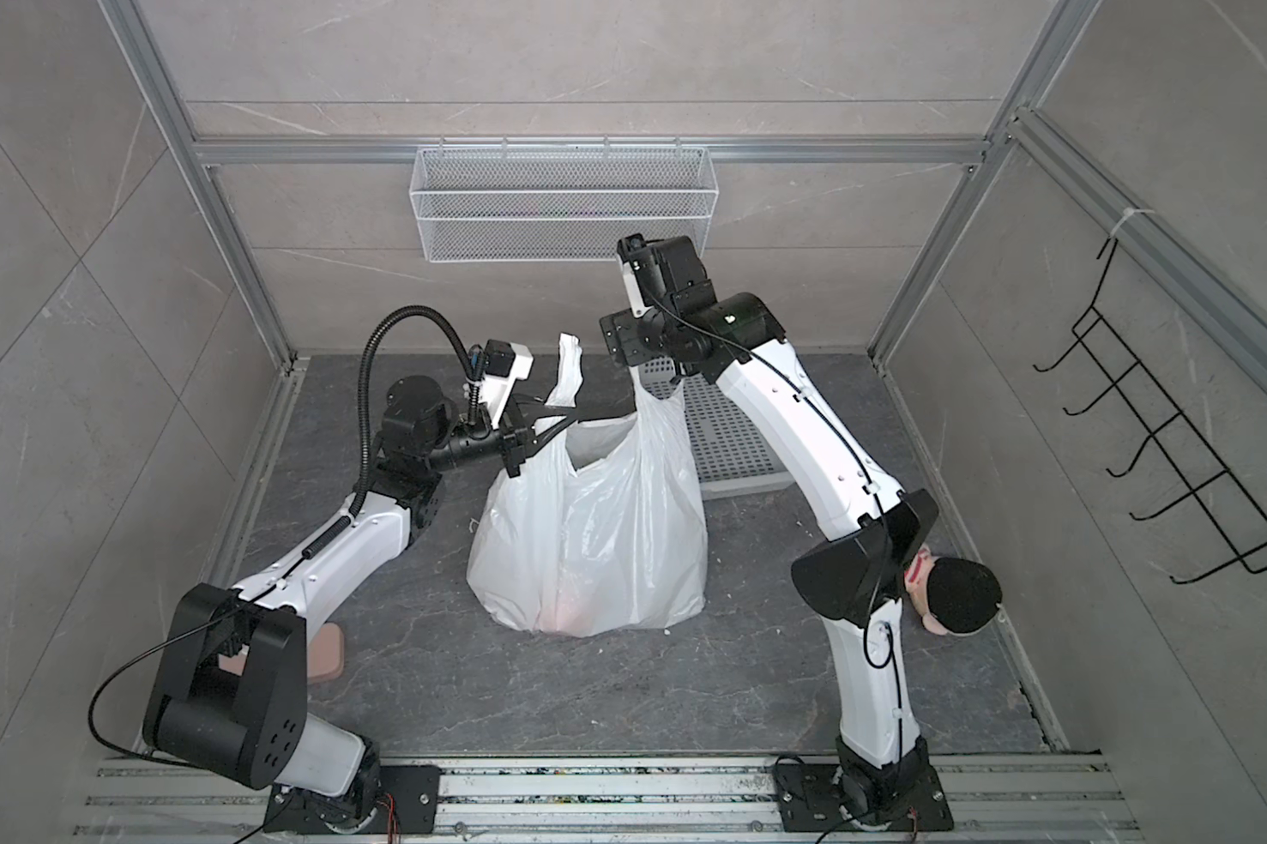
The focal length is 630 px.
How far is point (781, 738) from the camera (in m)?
0.799
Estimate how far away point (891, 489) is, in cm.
53.4
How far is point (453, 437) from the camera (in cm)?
67.7
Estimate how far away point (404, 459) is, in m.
0.657
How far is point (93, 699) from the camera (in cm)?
40.8
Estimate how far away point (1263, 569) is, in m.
0.590
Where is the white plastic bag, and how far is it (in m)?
(598, 527), 0.820 m
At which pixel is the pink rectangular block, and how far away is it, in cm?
(327, 646), 85.3 cm
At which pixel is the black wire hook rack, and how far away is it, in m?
(1257, 546), 0.595 m
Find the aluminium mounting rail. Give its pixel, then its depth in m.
(125, 803), 0.764 m
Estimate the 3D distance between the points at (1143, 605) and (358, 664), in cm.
97.4
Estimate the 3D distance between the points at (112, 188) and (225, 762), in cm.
72.3
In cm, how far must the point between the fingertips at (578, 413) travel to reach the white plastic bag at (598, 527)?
17.1
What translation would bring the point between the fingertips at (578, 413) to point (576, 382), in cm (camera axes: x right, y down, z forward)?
-0.3, -3.5, -3.8
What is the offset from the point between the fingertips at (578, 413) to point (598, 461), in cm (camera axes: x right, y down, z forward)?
2.9, 6.4, 7.7
